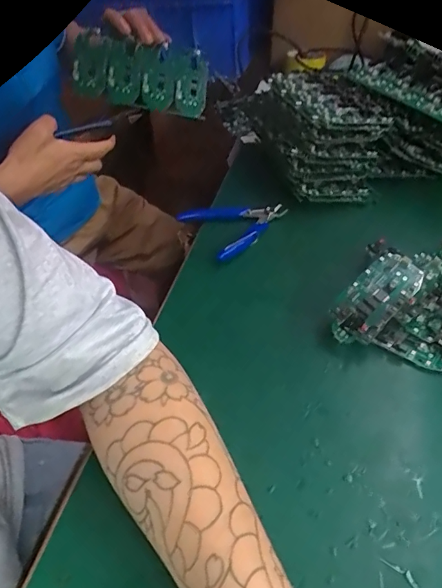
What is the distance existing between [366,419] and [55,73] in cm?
59.5

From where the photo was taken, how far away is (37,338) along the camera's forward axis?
0.256 metres

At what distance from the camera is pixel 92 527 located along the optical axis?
0.281m

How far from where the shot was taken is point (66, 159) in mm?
569

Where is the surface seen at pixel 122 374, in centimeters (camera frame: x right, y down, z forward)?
(-6.1, 5.0, 27.9)

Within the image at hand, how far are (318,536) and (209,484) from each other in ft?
0.284

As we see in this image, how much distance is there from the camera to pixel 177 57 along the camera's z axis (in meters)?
0.649

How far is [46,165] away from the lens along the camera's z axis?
54.2 cm

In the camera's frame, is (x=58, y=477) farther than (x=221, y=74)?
No

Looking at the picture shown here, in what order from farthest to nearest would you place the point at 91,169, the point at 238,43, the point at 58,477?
1. the point at 238,43
2. the point at 91,169
3. the point at 58,477

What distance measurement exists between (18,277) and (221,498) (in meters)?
0.162

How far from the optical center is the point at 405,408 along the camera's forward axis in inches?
13.66

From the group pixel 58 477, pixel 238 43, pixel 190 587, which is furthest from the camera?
pixel 238 43

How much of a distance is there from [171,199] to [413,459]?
1.232 meters

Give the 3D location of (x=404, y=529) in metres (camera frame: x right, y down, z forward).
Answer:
(0.114, 0.146, 0.279)

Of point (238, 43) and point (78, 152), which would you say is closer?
point (78, 152)

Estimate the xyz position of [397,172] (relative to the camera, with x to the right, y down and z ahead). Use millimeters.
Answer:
(236, -163, 602)

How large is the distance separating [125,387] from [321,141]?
0.385 meters

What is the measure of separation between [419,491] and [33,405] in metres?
0.261

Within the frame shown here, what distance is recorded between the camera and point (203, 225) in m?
0.533

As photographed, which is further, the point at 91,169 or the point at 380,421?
the point at 91,169

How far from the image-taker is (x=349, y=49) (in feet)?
2.624

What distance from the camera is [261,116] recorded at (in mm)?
652
